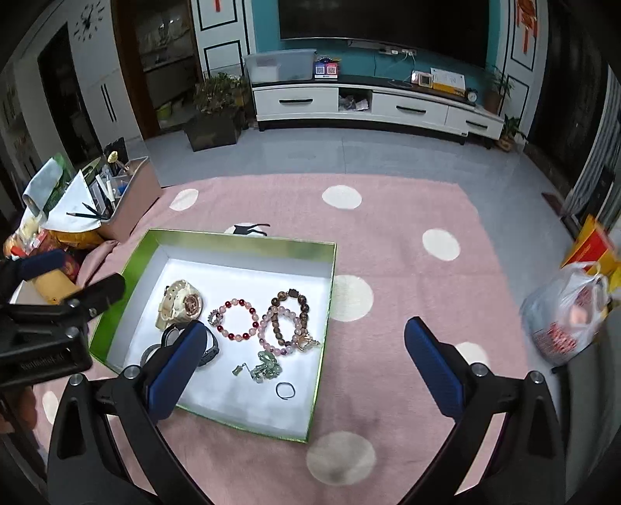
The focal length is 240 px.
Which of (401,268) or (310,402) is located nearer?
(310,402)

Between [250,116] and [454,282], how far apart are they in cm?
188.3

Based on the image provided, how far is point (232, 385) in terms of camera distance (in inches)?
9.17

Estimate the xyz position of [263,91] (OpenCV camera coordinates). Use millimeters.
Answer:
(-301, -1111, 1368)

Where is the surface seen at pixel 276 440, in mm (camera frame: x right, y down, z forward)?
(-33, 200, 194)

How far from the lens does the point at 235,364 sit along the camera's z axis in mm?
250

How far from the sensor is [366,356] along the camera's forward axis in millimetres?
252

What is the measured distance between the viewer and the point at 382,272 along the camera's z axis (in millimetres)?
322

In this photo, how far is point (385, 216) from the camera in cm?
39.2

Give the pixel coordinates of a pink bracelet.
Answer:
(273, 334)

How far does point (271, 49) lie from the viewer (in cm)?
132.9

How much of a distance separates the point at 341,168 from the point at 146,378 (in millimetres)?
1341

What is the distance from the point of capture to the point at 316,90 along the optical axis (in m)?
1.353

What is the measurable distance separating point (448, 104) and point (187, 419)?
6.716 ft

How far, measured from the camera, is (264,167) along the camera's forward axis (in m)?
1.312

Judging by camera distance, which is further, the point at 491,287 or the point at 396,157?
the point at 396,157

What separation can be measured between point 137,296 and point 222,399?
19.0 cm

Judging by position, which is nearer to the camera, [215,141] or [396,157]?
[396,157]
